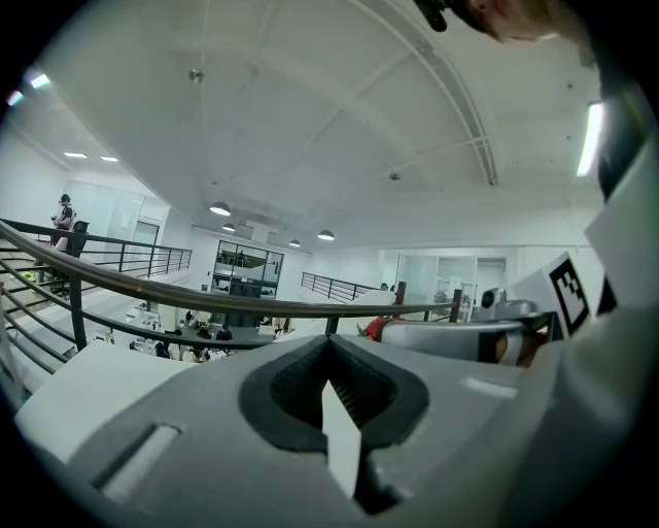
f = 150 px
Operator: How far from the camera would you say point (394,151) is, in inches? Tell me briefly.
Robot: The depth of point (394,151) is 104.1 in.
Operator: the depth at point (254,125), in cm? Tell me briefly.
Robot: Seen from the camera, point (254,125) lies at a depth of 234.9 cm.
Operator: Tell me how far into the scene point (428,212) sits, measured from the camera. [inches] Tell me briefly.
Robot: The camera is separated from point (428,212) by 139.7 in.
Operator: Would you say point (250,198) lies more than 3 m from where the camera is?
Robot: Yes
